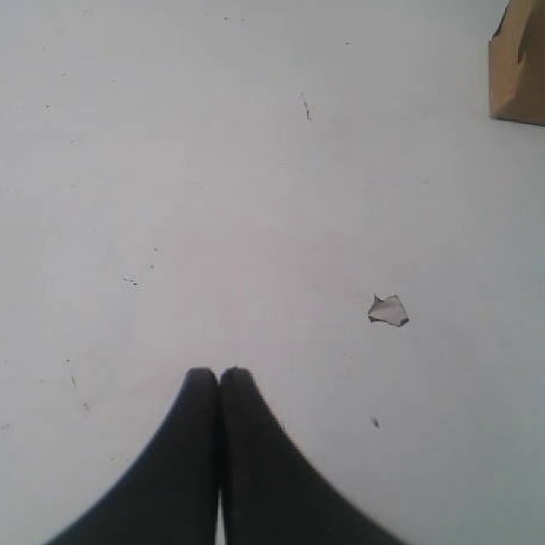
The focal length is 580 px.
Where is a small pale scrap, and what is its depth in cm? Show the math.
Position in the image: (389, 311)
Endpoints: (369, 311), (405, 311)
Size in pixels = 405 - 369 = 36 px
True size ≈ 2.0 cm
Depth = focal length · true size / size in pixels = 580 · 2.0 / 36 = 32.2 cm
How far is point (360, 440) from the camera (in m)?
0.255
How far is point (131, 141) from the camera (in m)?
0.435
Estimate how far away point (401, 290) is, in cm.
32.4
